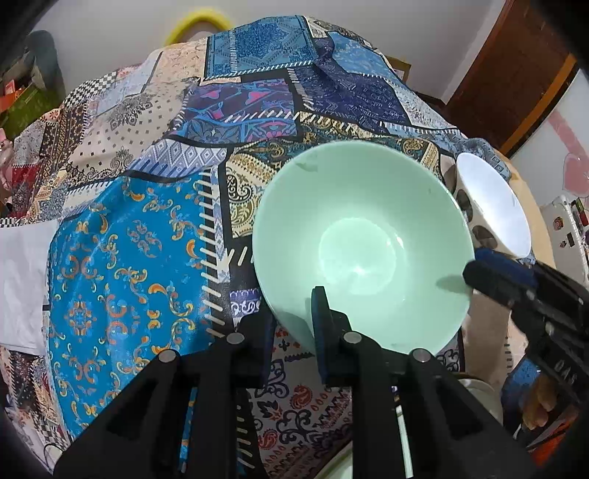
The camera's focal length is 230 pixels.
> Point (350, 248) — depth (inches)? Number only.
6.5
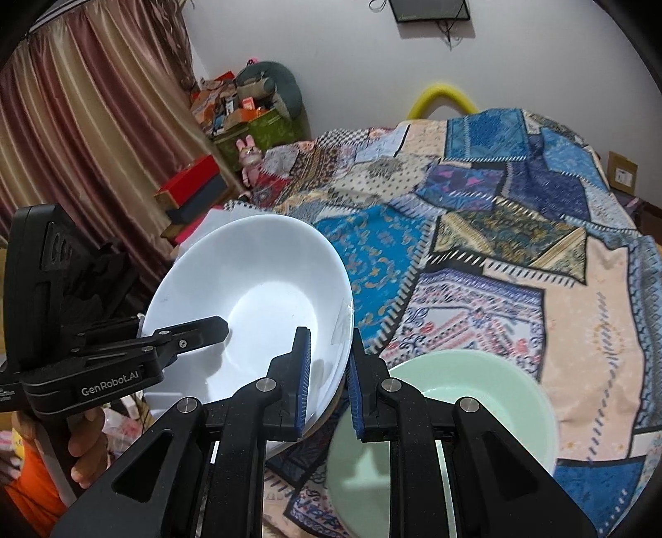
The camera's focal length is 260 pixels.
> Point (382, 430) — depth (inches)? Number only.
2.5
